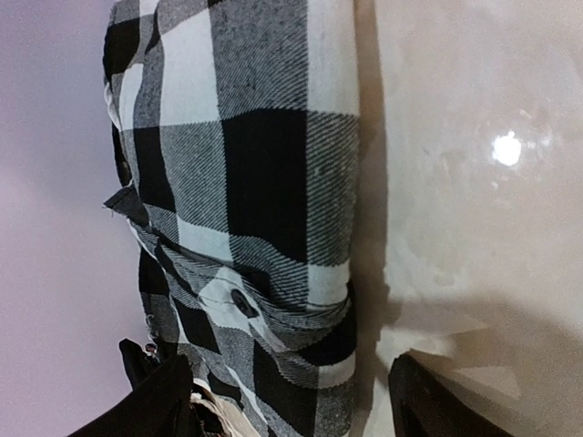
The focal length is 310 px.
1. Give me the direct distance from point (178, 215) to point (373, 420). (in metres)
0.126 m
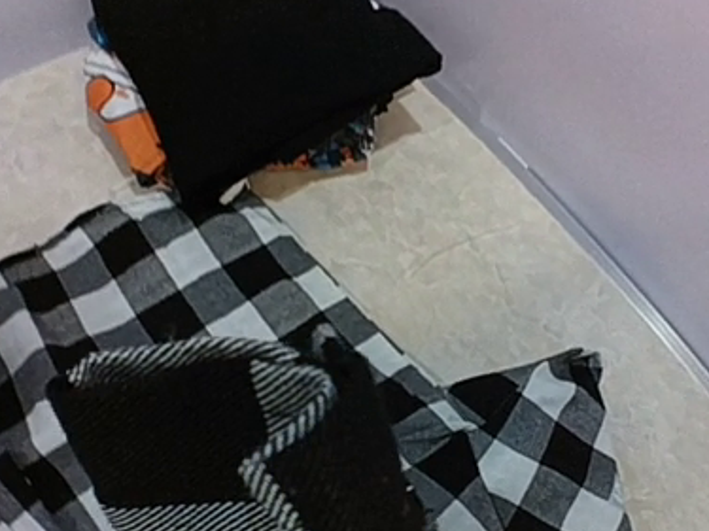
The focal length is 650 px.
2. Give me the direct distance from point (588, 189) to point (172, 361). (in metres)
0.536 m
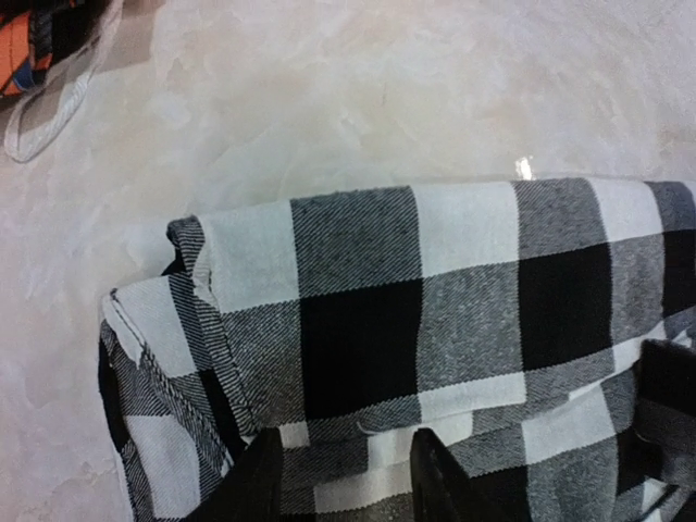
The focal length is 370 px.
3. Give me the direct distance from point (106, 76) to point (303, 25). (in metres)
0.102 m
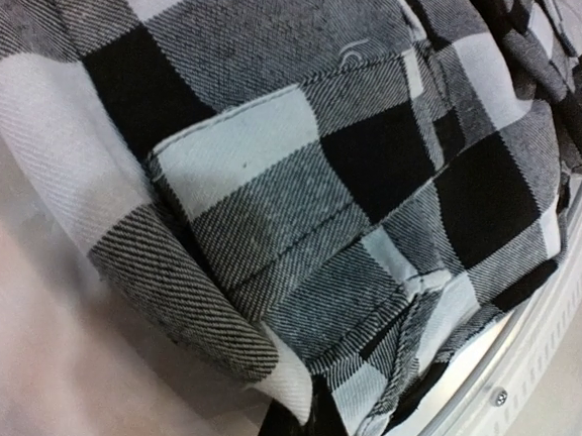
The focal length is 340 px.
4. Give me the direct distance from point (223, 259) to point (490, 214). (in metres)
0.099 m
